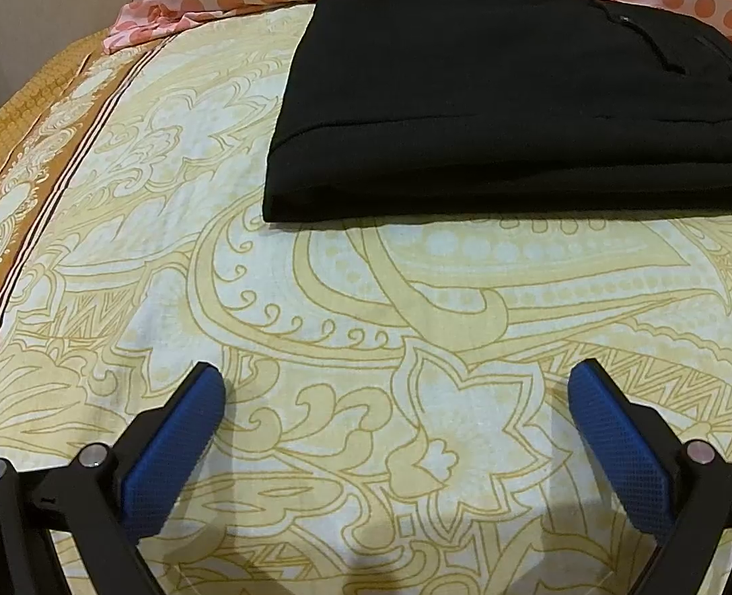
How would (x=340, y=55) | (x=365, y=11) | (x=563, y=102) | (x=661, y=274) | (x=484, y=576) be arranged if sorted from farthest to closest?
(x=365, y=11), (x=340, y=55), (x=563, y=102), (x=661, y=274), (x=484, y=576)

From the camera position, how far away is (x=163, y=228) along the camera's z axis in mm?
157

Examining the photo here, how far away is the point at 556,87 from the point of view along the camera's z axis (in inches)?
6.24

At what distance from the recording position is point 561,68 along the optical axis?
6.54 inches

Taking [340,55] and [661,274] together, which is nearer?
[661,274]

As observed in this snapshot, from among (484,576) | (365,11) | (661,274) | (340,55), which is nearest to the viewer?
(484,576)

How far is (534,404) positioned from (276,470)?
0.074 meters

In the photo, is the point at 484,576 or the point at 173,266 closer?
the point at 484,576

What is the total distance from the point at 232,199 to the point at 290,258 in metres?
0.044

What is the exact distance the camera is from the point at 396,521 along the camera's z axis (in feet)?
0.314

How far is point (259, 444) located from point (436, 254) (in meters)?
0.084

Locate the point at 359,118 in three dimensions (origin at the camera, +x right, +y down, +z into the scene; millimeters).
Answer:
(-3, -67, 146)

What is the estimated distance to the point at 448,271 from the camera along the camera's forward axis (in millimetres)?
136

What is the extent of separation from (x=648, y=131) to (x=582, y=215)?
46mm

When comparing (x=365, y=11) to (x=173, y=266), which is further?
(x=365, y=11)

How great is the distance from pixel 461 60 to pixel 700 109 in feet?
0.435

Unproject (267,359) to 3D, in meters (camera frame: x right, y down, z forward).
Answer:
(-0.030, 0.019, 0.123)

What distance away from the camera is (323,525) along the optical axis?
96 millimetres

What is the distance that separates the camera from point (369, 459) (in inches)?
4.13

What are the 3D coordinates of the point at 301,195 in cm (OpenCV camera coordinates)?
(-2.3, -3.6, 14.2)

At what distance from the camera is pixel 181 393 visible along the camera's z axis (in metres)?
0.095

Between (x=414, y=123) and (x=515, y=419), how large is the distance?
0.343 ft

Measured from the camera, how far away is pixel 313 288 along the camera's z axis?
13.6 centimetres
